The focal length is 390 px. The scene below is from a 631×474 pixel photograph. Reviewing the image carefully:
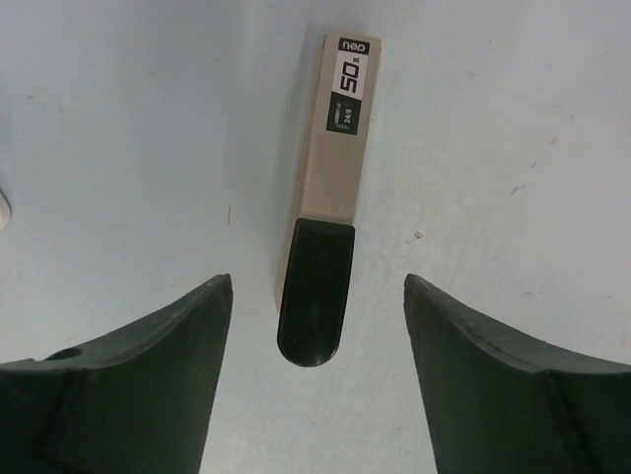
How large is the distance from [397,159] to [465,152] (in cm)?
3.6

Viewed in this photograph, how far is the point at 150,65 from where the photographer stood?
0.196 meters

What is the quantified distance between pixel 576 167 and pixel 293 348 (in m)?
0.177

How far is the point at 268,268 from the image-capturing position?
0.716ft

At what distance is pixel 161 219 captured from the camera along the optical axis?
0.697 ft

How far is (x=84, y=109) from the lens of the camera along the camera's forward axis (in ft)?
0.657

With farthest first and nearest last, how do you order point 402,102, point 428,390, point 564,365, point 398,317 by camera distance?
point 398,317 → point 402,102 → point 428,390 → point 564,365

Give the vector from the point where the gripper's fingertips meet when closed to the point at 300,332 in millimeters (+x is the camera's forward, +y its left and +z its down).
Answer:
(13, 7, 22)

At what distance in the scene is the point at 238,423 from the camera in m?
0.240

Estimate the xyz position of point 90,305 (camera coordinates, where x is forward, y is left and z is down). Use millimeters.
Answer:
(224, 134, 38)

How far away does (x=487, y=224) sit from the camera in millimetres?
212

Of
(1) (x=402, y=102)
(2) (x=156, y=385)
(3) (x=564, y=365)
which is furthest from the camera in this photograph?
(1) (x=402, y=102)

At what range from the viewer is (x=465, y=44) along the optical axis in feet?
0.633

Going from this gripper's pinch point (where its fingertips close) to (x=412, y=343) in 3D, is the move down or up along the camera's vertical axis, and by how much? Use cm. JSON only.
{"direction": "down", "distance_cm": 2.0}

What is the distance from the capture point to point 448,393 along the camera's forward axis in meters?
0.100

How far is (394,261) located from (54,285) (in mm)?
196

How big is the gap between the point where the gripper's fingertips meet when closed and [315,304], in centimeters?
1.6

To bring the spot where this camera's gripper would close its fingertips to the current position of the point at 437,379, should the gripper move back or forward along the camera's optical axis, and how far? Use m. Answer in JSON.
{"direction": "back", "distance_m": 0.040}

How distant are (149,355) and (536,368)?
73 mm

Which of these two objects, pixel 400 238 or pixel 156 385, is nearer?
pixel 156 385

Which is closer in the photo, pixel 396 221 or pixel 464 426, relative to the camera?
pixel 464 426

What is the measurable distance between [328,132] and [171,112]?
93 millimetres

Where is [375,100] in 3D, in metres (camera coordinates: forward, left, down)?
(0.199, -0.028, -0.072)

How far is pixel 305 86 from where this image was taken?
198 mm

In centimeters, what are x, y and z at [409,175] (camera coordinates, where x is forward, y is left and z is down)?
(20.7, -4.8, -3.5)

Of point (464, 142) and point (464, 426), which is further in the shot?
point (464, 142)

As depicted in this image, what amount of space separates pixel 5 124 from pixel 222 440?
0.219 metres
